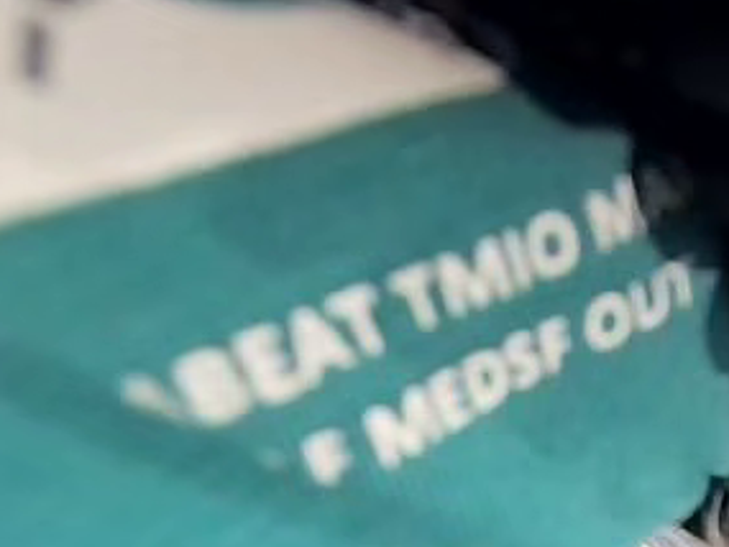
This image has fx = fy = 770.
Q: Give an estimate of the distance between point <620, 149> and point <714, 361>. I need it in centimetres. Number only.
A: 2.2
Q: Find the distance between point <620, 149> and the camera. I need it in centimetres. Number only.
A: 5.9
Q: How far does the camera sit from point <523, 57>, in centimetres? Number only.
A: 6.0
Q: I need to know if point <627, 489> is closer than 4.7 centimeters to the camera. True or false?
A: False
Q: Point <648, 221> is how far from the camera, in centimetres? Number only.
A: 6.1
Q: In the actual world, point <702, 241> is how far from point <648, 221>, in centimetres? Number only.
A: 0.6
